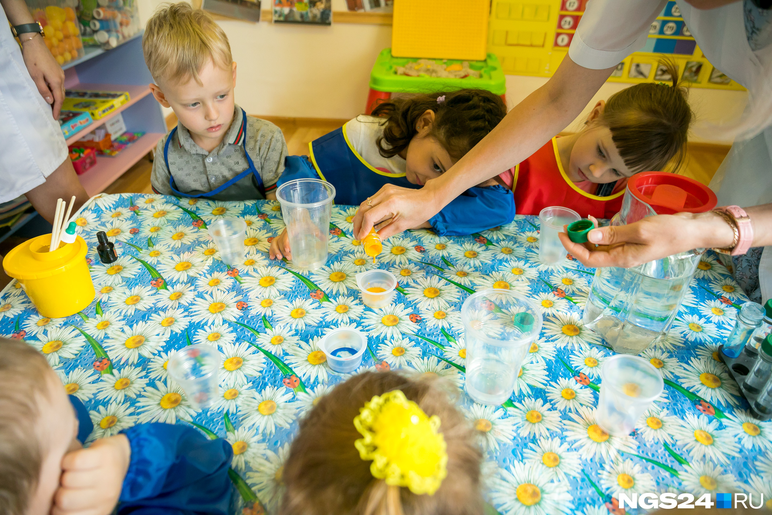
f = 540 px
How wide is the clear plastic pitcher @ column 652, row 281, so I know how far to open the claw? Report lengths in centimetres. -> 11.2 centimetres
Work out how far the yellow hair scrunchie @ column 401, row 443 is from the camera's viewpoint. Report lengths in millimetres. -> 407 millimetres
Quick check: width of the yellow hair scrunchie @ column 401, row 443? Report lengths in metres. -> 0.083 metres
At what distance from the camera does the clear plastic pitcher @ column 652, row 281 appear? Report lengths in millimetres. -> 645 millimetres
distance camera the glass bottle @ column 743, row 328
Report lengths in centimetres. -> 64.2 centimetres
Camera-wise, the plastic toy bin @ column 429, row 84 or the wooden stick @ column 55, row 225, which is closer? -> The wooden stick
